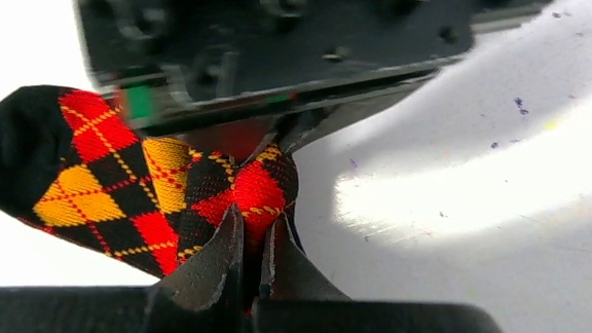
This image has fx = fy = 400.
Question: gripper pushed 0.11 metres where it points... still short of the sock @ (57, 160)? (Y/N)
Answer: N

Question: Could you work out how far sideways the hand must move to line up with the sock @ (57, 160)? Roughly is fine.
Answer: left 11 centimetres

